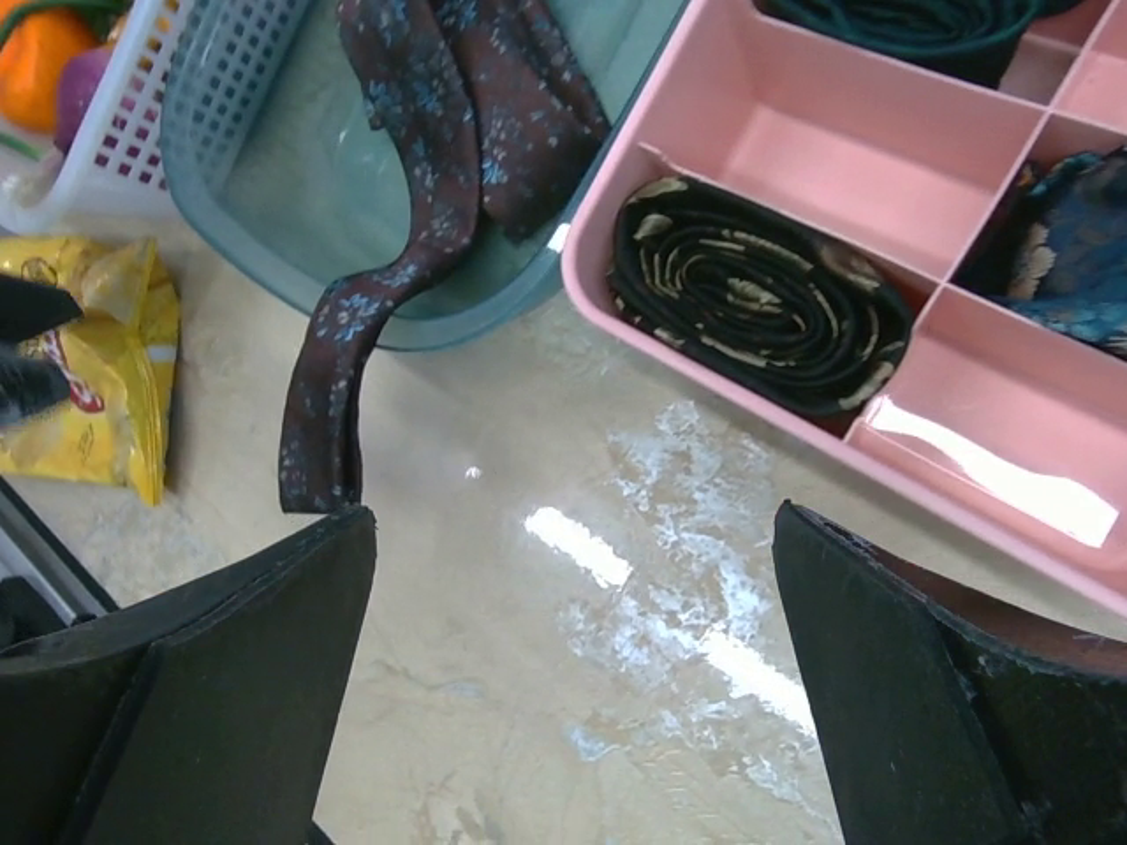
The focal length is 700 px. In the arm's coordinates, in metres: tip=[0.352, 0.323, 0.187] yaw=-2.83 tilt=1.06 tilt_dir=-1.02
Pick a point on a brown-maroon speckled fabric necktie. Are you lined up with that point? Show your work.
Brown-maroon speckled fabric necktie: pixel (479, 92)
Going straight down, the gripper lands at: (721, 521)
Error right in the picture ≈ -0.097 m
Error up in the picture ≈ 0.196 m
Picture right, in the arm's axes = (cos(yaw), sin(yaw)) = (cos(-2.83), sin(-2.83)) = (-0.952, -0.307)
Picture up, in the arm's axes = (-sin(yaw), cos(yaw)) = (0.307, -0.952)
Move = error right · picture right + error up · picture up = -0.097 · (-0.952, -0.307) + 0.196 · (0.307, -0.952) = (0.153, -0.157) m
Goal = tip + move = (0.352, 0.323) + (0.153, -0.157) = (0.505, 0.166) m
Distance to move = √(0.153² + (-0.157)²) = 0.219 m
Lined up (within 0.02 m)? 0.219 ≥ 0.02, so no
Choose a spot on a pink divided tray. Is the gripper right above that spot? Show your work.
Pink divided tray: pixel (995, 426)
Going straight down, the gripper lands at: (721, 521)
Error right in the picture ≈ 0.107 m
Error up in the picture ≈ 0.036 m
Picture right, in the arm's axes = (cos(yaw), sin(yaw)) = (cos(-2.83), sin(-2.83)) = (-0.952, -0.307)
Picture up, in the arm's axes = (-sin(yaw), cos(yaw)) = (0.307, -0.952)
Move = error right · picture right + error up · picture up = 0.107 · (-0.952, -0.307) + 0.036 · (0.307, -0.952) = (-0.091, -0.067) m
Goal = tip + move = (0.352, 0.323) + (-0.091, -0.067) = (0.261, 0.256) m
Distance to move = √((-0.091)² + (-0.067)²) = 0.113 m
Lined up (within 0.02 m)? 0.113 ≥ 0.02, so no
